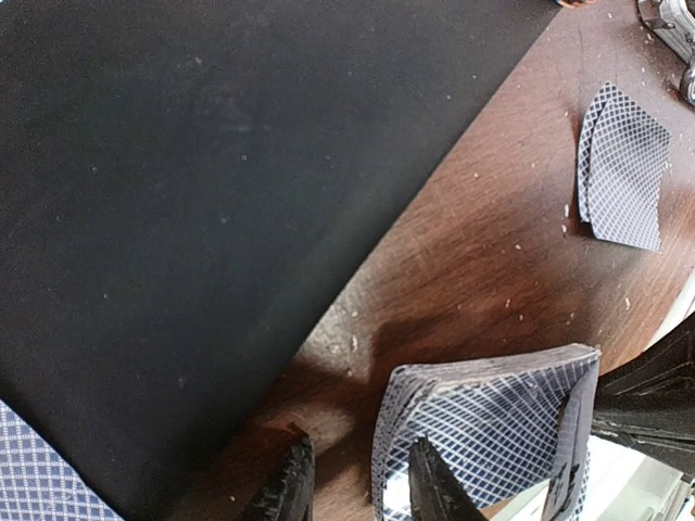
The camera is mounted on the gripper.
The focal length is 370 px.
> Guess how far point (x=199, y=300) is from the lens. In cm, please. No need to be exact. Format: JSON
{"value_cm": 7}
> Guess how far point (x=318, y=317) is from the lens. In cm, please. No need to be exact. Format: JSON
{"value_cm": 8}
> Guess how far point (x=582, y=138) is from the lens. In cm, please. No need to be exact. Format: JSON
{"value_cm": 12}
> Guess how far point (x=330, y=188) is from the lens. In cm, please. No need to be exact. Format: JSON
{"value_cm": 8}
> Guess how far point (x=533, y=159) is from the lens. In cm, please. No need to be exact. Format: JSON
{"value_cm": 11}
